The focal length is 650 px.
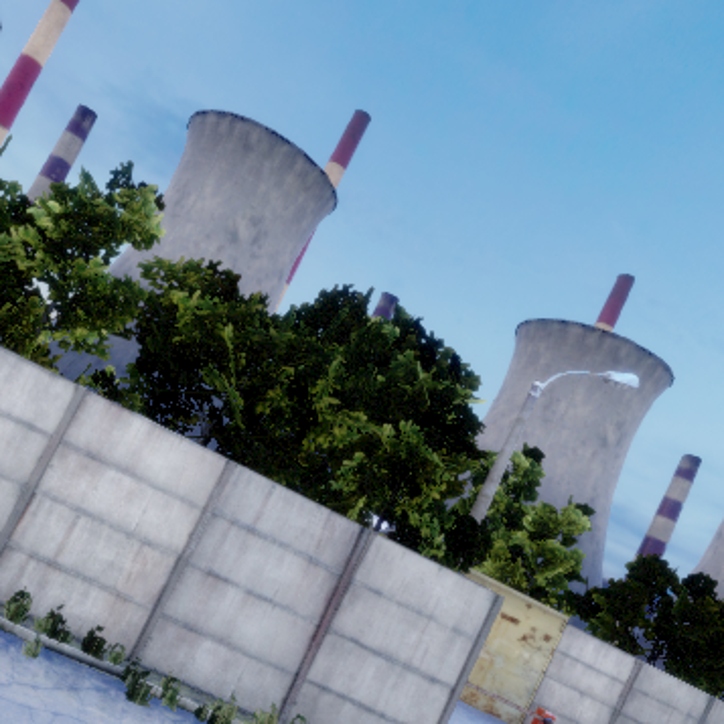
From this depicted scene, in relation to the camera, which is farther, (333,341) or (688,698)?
(688,698)

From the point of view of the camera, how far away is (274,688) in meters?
10.7

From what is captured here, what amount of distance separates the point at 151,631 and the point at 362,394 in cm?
740

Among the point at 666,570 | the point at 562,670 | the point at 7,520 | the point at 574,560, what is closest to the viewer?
the point at 7,520

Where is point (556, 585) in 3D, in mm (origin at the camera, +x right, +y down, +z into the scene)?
(8927, 10567, 30836)

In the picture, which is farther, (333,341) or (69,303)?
(333,341)

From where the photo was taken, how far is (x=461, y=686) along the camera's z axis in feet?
37.9

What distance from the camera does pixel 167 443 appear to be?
34.5ft

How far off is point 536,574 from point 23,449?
26.1 meters

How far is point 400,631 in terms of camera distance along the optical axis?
11.4 metres

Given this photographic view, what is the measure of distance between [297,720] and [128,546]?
4226 millimetres

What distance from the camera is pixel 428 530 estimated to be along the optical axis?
14084 millimetres

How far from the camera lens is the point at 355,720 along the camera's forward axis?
433 inches

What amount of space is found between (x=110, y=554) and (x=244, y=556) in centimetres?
226

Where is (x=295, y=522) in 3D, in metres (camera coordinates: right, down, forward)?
(-1.22, 2.88, 11.25)

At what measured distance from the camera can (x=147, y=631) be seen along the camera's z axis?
33.1 ft

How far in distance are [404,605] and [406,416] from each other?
4.68 metres

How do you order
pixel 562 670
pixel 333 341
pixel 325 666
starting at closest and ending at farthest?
pixel 325 666, pixel 333 341, pixel 562 670

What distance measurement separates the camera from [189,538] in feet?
34.4

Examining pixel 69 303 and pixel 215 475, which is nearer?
pixel 215 475

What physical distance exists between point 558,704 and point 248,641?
15.1 metres

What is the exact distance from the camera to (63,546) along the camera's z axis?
989cm

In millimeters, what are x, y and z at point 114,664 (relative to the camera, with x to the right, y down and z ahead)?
(-3933, 4815, 9522)
